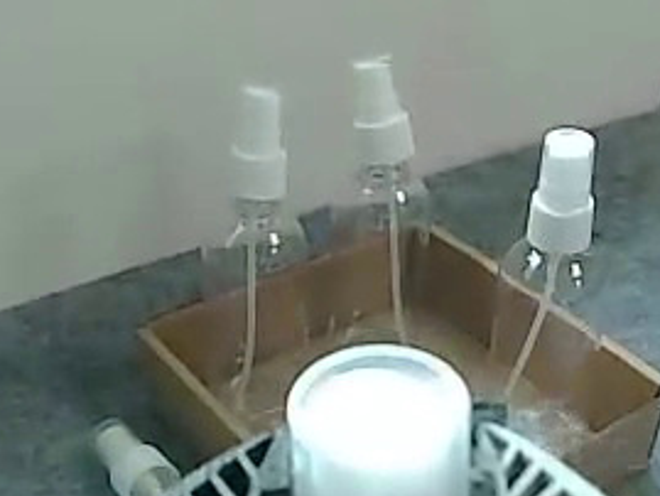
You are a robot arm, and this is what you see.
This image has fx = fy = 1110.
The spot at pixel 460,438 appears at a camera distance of 5.1 inches.
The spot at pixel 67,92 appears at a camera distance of 25.9 inches.
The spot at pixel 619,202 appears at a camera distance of 31.8 inches.
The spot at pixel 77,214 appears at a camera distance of 27.5 inches.
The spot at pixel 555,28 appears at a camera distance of 32.7 inches.
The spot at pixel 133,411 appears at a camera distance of 24.2 inches.
